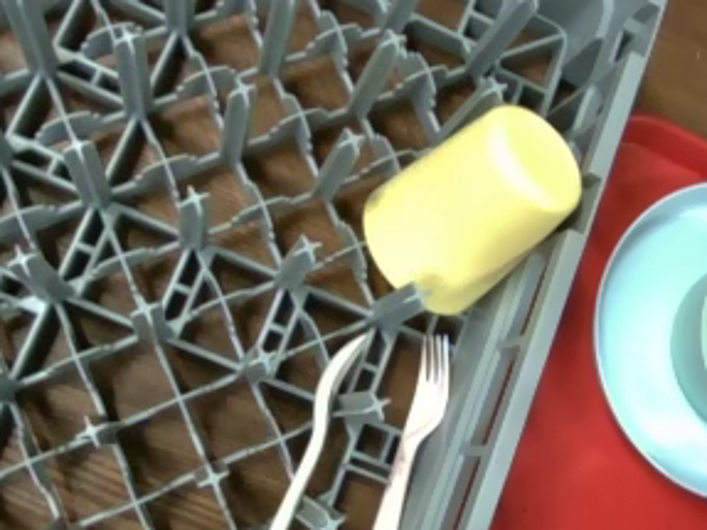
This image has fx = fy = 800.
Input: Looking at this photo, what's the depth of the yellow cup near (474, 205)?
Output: 35.6 centimetres, roughly.
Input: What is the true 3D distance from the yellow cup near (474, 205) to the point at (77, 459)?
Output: Approximately 22.6 centimetres.
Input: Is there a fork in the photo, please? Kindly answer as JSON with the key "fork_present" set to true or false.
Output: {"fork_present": true}
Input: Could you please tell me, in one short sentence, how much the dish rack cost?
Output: I can't tell the rack's price from the photo.
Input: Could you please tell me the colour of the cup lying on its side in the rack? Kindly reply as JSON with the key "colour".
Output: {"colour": "yellow"}
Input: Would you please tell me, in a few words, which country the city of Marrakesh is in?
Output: Morocco
